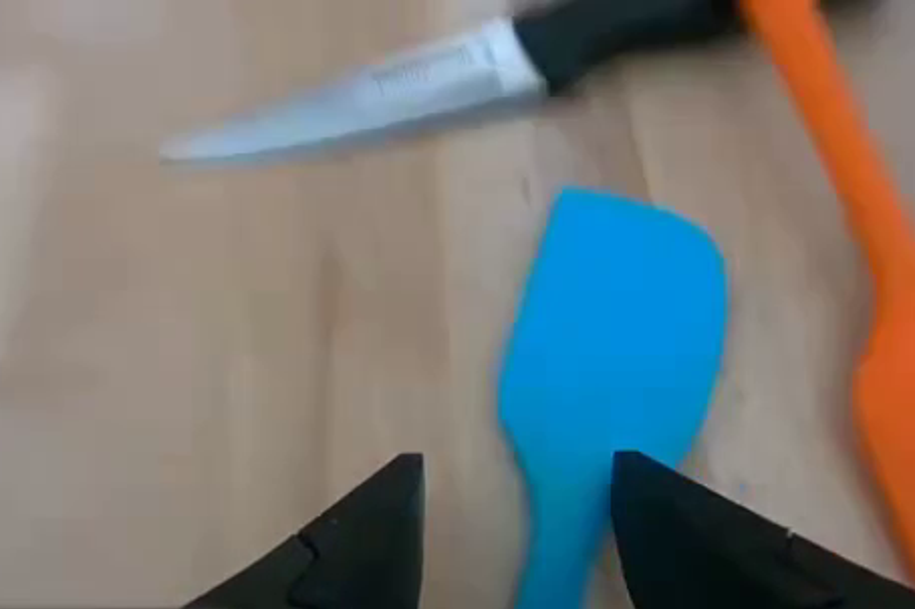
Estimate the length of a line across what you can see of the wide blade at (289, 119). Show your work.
Actual size ≈ 8.4 cm
Edge pixels: (162, 153), (526, 56)
Size in the image = √((526 - 162)² + (153 - 56)²) = 377 px
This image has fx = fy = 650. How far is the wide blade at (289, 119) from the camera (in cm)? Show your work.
Distance = focal length × actual size / size in the image = 650 × 8.4 / 377 = 14.5 cm
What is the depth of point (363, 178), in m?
0.138
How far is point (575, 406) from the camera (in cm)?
11.1
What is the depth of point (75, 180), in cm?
14.1
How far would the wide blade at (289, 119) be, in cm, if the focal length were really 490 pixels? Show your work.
Distance = focal length × actual size / size in the image = 490 × 8.4 / 377 = 10.9 cm
